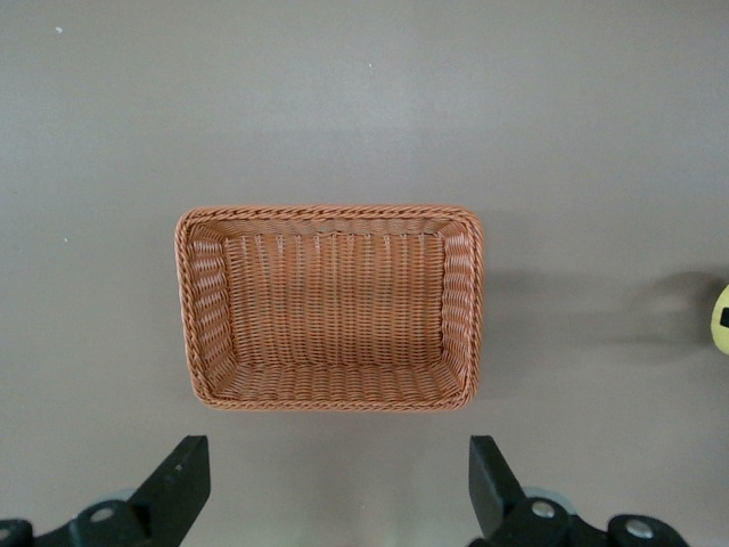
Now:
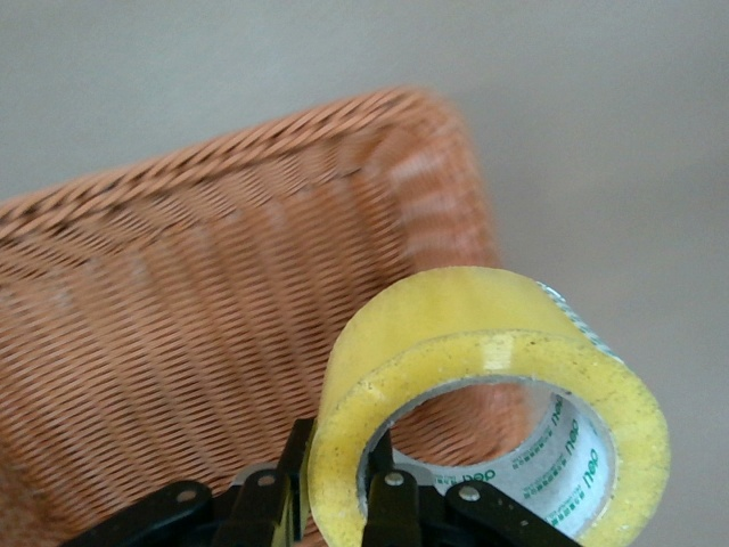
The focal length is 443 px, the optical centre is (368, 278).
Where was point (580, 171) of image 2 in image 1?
[552, 269]
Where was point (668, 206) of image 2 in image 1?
[601, 306]
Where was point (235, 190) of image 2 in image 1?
[375, 226]
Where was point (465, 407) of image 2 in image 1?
[448, 370]
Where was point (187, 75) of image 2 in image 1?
[371, 168]
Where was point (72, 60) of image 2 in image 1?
[326, 150]
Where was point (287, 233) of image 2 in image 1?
[390, 251]
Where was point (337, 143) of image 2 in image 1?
[427, 220]
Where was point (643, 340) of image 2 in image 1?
[568, 380]
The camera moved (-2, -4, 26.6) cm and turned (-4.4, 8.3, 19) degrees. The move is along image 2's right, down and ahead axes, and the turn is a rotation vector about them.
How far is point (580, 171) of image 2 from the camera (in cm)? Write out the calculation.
In image 1: (552, 269)
Lens distortion: small
Without the rotation = (552, 269) rotated by (4.4, -8.3, -19) degrees = (465, 190)
Shift in x = 465 - 580 = -115 px
Pixels from centre = 465 - 368 = 97 px
Depth = (focal length × move right - pixels from centre × move ahead) / shift = (443 × (-2) - 97 × 26.6) / (-115) = (-886 - 2580.2) / (-115) = -3466.2 / (-115) = 30.1 cm
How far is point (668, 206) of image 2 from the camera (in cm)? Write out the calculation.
In image 1: (601, 306)
Lens distortion: small
Without the rotation = (601, 306) rotated by (4.4, -8.3, -19) degrees = (517, 209)
Shift in x = 517 - 668 = -151 px
Pixels from centre = 517 - 368 = 149 px
Depth = (focal length × move right - pixels from centre × move ahead) / shift = (443 × (-2) - 149 × 26.6) / (-151) = (-886 - 3963.4) / (-151) = -4849.4 / (-151) = 32.1 cm
